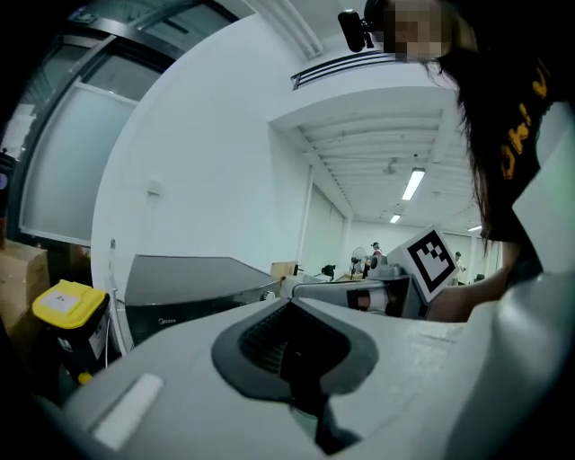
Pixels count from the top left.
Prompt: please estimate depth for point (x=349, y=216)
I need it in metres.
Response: 5.186 m

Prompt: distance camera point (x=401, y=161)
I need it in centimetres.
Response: 167.9 cm

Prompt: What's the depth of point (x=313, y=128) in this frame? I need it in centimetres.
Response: 163.4 cm

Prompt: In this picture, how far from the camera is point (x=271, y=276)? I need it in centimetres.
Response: 66.0 cm

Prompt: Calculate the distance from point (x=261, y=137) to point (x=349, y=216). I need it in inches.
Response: 187.9 in

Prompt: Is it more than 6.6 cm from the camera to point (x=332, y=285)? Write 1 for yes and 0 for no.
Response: 1

